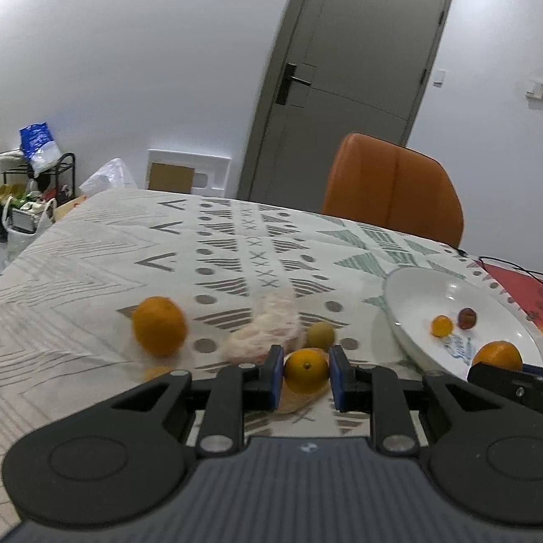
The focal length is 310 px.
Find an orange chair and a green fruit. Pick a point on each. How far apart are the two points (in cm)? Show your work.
Orange chair: pixel (395, 190), depth ≈ 83.9 cm
Green fruit: pixel (320, 335), depth ≈ 24.6 cm
Offset in the image plane ≈ 38.0 cm
Depth offset = 83.9 − 24.6 = 59.3 cm
Total distance = √(offset in the image plane² + depth offset²) = √(38.0² + 59.3²) = 70.4 cm
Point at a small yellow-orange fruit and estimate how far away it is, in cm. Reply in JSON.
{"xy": [306, 370], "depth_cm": 13.0}
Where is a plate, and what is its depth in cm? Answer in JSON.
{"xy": [411, 301], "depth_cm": 33.8}
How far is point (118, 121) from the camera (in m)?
1.271
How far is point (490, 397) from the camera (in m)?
0.074
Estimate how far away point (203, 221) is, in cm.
39.8
